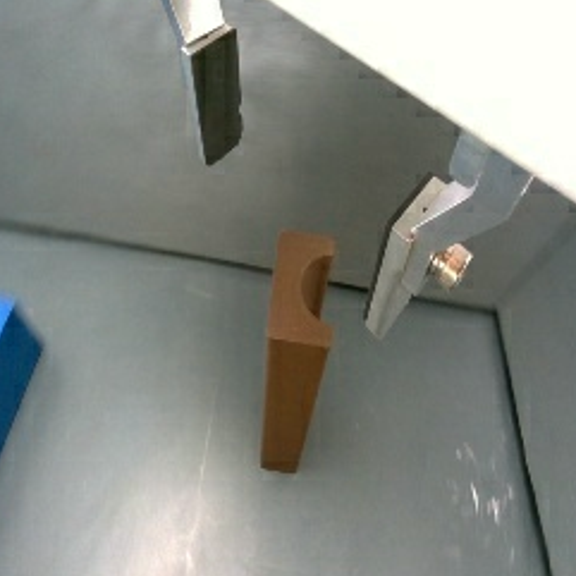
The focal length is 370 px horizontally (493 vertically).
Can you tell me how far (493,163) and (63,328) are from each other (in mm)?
341

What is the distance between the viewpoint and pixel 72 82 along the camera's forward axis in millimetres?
334

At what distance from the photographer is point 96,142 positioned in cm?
34.3

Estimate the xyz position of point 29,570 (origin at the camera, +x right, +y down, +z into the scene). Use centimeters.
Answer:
(-17.2, 14.2, 24.1)

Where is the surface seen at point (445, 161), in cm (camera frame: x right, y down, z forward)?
(13.9, -8.4, 33.3)

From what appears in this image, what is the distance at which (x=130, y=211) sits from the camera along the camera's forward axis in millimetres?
353

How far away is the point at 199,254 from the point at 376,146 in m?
0.180

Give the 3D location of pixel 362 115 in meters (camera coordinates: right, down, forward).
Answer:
(0.065, -0.113, 0.329)

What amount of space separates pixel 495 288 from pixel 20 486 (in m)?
0.413

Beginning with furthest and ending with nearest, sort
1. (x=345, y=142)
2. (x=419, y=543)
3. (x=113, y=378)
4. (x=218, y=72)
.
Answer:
(x=345, y=142) > (x=113, y=378) > (x=419, y=543) > (x=218, y=72)

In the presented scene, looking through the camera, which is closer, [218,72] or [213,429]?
[218,72]

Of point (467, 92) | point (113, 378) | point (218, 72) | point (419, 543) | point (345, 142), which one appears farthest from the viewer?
point (345, 142)

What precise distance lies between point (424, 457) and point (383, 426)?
0.115ft

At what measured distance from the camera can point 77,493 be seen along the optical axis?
0.264 m

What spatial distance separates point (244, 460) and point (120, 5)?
1.021 ft

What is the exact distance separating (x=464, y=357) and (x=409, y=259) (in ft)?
0.847

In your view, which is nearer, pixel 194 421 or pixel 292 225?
pixel 194 421

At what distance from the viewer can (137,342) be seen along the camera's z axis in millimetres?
320

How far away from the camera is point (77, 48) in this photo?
0.329m

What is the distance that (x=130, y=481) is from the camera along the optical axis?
0.270m

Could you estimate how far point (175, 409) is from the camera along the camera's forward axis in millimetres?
297

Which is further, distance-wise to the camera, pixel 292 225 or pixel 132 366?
pixel 292 225

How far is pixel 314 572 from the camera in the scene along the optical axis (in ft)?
0.839
